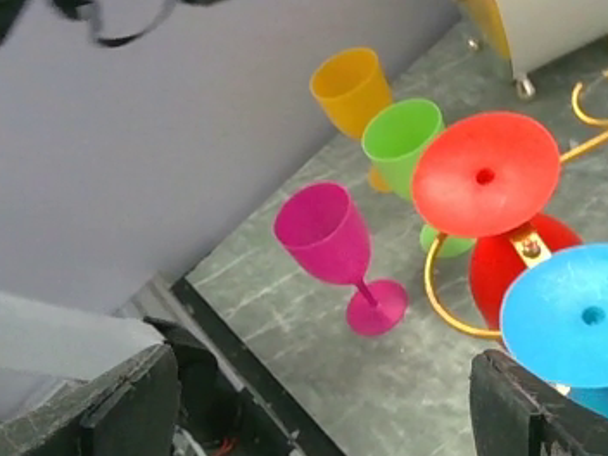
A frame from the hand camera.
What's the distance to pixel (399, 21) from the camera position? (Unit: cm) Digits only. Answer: 102.8
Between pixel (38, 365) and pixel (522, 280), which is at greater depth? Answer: pixel (38, 365)
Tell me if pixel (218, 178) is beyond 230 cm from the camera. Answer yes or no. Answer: no
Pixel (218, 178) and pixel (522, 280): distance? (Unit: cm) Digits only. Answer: 71.7
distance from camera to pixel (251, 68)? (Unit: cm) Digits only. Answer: 93.1
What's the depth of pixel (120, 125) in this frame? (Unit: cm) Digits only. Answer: 87.0
